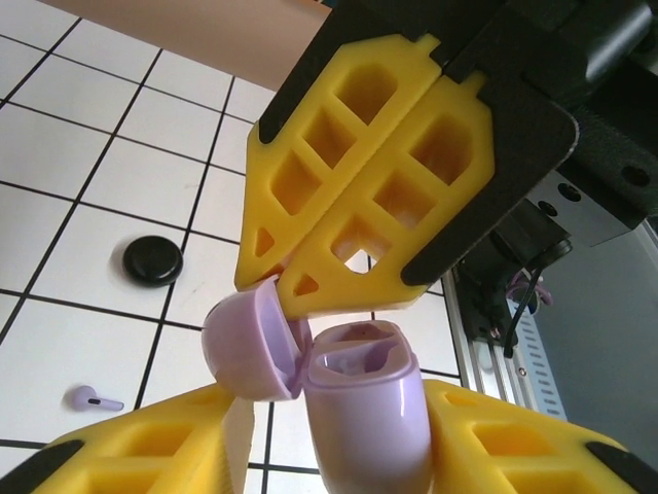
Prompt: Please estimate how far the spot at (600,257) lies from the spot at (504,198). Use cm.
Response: ~76.2 centimeters.

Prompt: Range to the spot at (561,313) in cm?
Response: ~56.0 centimeters.

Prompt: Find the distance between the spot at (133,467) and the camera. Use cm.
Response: ~5.9 centimeters.

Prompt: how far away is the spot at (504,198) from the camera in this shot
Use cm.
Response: ~7.1 centimeters.

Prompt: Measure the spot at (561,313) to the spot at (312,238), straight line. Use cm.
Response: ~58.3 centimeters.

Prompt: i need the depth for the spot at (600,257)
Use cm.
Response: ~69.3 centimeters.

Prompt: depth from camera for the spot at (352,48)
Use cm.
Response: ~8.0 centimeters.

